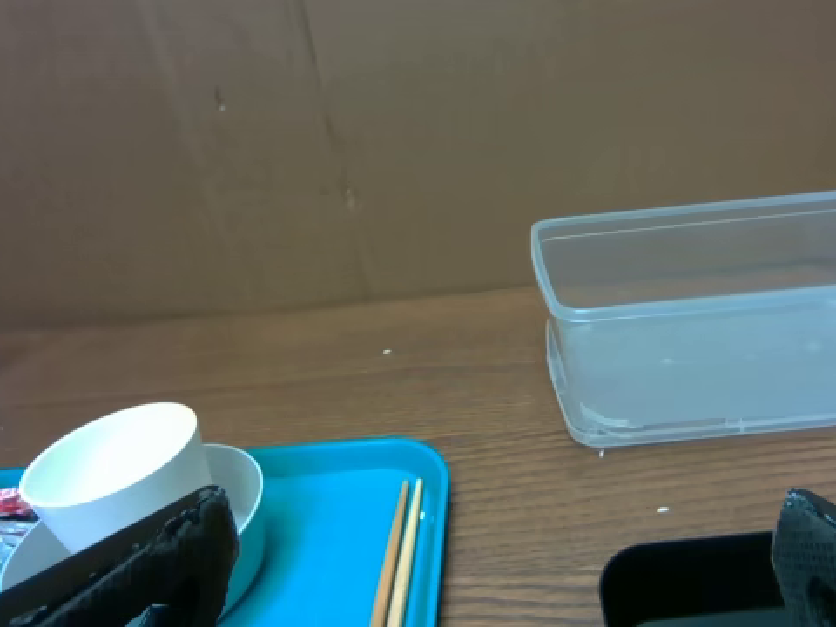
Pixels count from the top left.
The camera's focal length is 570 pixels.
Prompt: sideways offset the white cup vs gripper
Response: Left 6.4 inches.

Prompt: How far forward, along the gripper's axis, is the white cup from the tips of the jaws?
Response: Around 5.2 inches.

